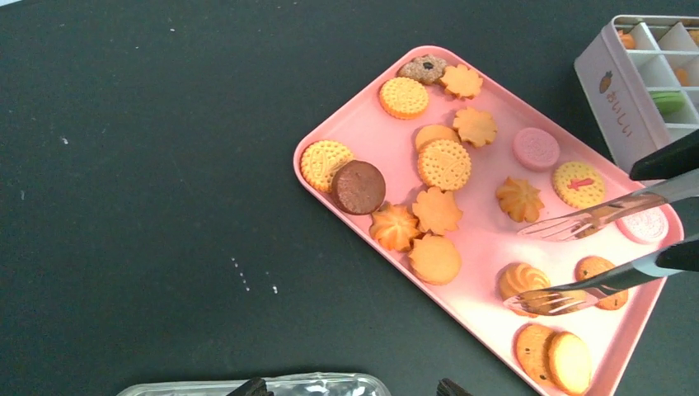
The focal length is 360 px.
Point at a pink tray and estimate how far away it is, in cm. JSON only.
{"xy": [377, 135], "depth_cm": 33.5}
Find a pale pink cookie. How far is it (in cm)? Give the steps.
Pixel: (535, 144)
Opposite edges: (513, 142), (558, 157)
Span in pixels = √((558 - 513)² + (157 - 142)²) = 47 px
Actual span ≈ 4.5 cm
Depth = focal length · actual span / span in pixels = 360 · 4.5 / 47 = 34.5 cm
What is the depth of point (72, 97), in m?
0.33
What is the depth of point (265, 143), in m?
0.32
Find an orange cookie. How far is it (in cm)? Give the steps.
Pixel: (438, 212)
Opposite edges: (429, 188), (445, 232)
Span in pixels = √((445 - 429)² + (232 - 188)²) = 47 px
Actual span ≈ 3.9 cm
Depth = focal length · actual span / span in pixels = 360 · 3.9 / 47 = 29.9 cm
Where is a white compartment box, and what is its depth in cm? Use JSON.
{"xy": [622, 73], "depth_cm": 33.9}
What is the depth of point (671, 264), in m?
0.15
